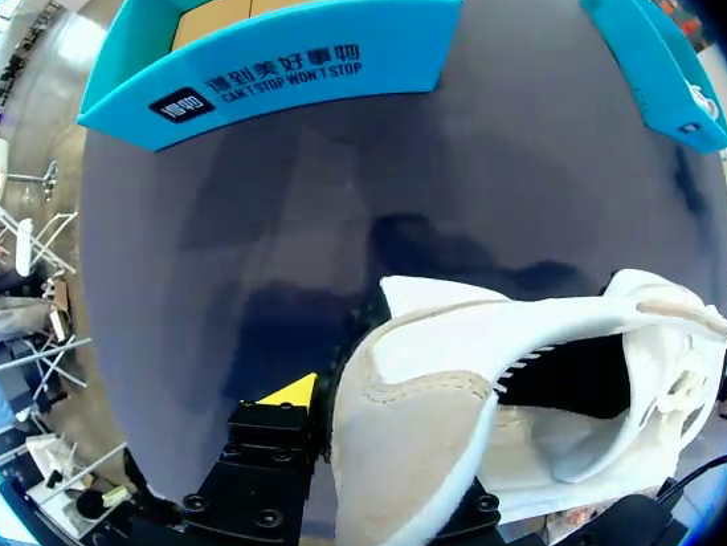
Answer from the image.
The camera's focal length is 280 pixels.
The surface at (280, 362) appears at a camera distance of 0.287 m.
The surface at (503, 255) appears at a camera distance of 0.265 m.
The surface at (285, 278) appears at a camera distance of 0.279 m.
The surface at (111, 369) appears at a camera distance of 0.312 m.
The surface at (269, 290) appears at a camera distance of 0.281 m.
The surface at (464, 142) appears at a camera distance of 0.258 m.
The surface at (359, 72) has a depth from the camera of 0.212 m.
